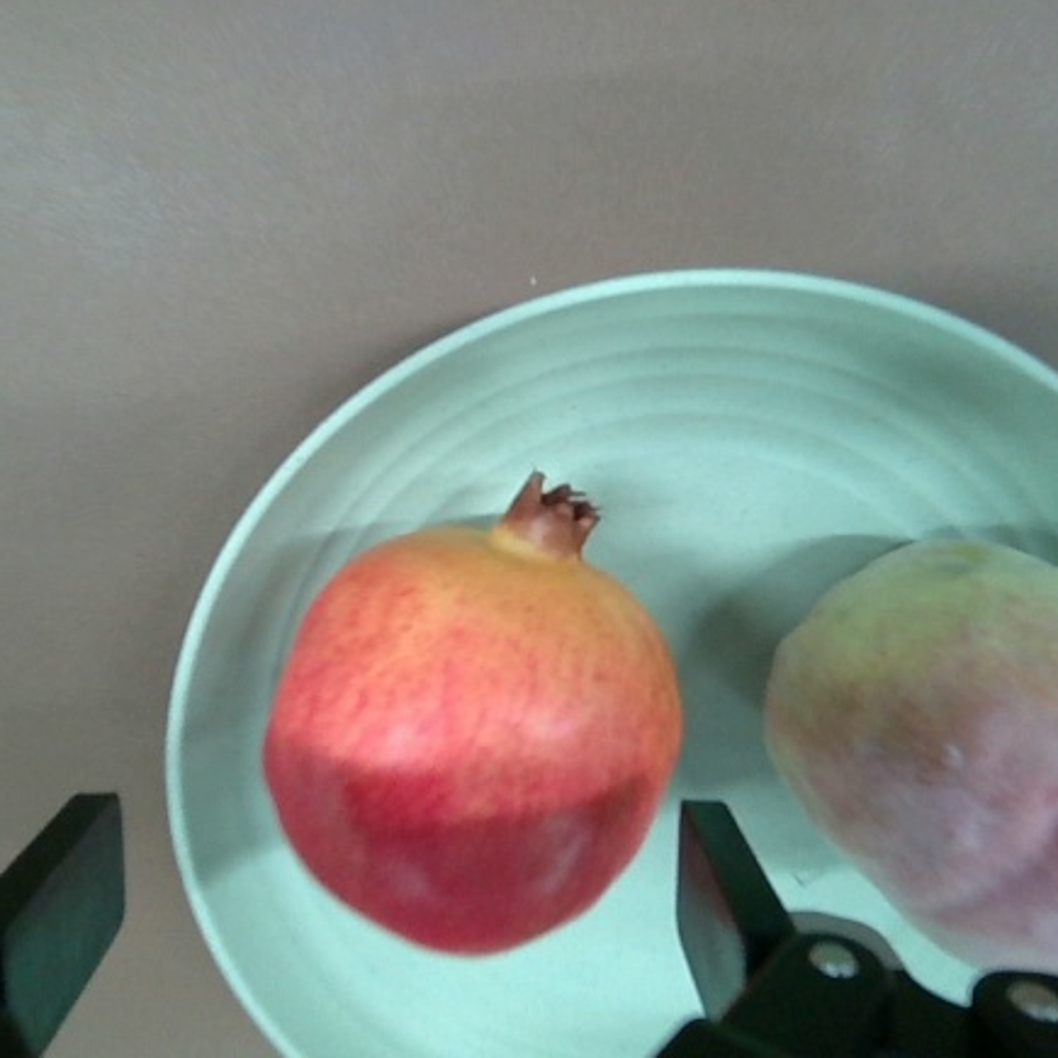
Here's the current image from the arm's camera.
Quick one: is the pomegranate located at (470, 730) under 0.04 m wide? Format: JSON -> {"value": false}
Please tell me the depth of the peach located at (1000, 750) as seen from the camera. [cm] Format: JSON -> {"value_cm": 14.7}
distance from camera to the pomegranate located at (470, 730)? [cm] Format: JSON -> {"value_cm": 15.0}
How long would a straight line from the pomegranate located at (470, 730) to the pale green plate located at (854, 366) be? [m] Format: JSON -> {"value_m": 0.107}
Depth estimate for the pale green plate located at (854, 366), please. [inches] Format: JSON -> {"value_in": 7.5}
